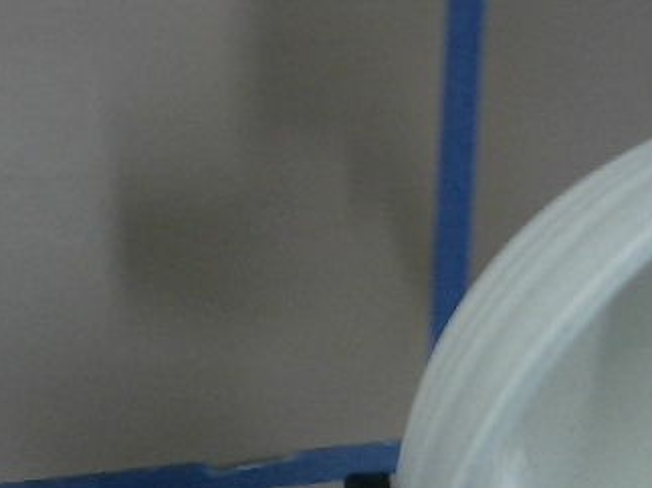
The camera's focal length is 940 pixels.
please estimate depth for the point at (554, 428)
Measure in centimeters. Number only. 19.9
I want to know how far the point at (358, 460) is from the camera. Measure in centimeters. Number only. 24.9
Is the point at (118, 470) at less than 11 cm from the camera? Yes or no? no
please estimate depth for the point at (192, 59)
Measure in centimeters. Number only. 21.5
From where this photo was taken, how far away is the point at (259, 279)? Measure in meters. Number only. 0.231
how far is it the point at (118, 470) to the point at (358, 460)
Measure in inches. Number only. 2.4
